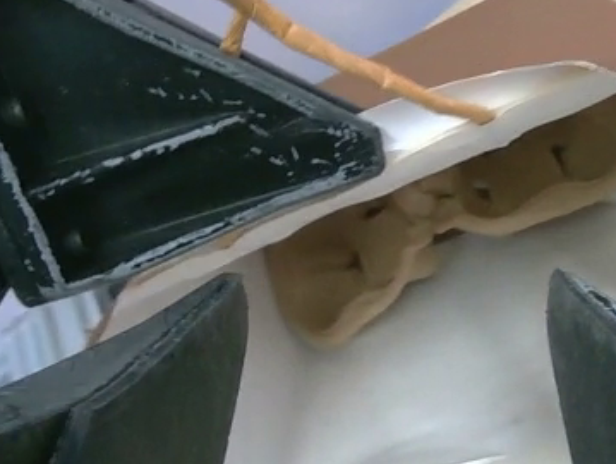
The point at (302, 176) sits 16.4 cm from the camera.
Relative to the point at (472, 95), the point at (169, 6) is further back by 31.4 cm.
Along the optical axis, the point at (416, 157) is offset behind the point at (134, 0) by 2.4 cm.
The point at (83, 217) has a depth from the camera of 15.7 cm.
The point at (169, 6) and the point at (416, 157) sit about 35.4 cm from each other.
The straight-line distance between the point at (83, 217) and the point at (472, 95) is 9.4 cm.
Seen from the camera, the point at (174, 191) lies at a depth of 16.0 cm.
